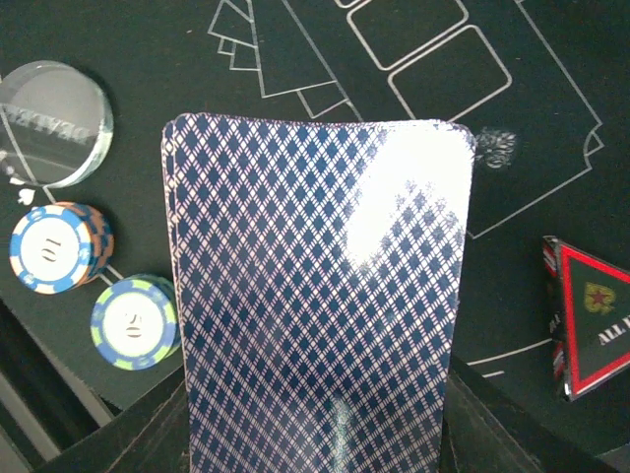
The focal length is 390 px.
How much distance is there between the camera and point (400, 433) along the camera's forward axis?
0.081 m

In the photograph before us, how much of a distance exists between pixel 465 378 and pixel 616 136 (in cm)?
15.4

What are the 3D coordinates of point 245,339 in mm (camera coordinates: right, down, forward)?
(-13, 20, 77)

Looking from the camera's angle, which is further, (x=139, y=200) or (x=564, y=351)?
(x=139, y=200)

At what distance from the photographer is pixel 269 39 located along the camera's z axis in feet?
0.594

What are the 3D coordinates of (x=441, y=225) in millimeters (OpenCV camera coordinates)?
(25, -2, 73)

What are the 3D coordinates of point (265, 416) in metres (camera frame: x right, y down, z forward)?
(-0.010, 0.037, 0.081)

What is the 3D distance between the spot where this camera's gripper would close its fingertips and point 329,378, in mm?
17

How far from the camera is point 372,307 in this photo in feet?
0.250

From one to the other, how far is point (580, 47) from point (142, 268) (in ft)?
0.732

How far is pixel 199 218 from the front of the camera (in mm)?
71

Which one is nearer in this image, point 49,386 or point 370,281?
point 370,281

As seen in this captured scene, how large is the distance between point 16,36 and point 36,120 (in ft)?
0.160

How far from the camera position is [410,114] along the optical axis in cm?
17.4

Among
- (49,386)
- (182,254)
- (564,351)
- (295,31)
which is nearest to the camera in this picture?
(182,254)

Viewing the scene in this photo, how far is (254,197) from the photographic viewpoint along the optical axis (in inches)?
2.86

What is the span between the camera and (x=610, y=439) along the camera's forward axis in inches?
6.42

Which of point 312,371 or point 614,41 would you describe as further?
point 614,41

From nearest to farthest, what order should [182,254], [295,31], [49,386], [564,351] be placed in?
[182,254] → [564,351] → [295,31] → [49,386]

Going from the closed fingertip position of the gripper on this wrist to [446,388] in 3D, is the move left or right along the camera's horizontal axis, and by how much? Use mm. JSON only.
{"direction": "right", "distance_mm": 25}

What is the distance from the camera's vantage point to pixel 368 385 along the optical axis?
0.079 metres

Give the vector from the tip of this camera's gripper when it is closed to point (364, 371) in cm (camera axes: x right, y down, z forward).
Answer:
(0.8, -0.6, -1.7)

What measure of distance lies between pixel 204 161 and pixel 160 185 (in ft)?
0.419

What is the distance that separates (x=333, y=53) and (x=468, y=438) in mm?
164

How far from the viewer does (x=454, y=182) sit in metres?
0.072

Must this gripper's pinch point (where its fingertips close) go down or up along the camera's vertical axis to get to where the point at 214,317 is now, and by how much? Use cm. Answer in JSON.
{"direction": "up", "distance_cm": 1.8}

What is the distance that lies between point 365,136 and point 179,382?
0.197 feet
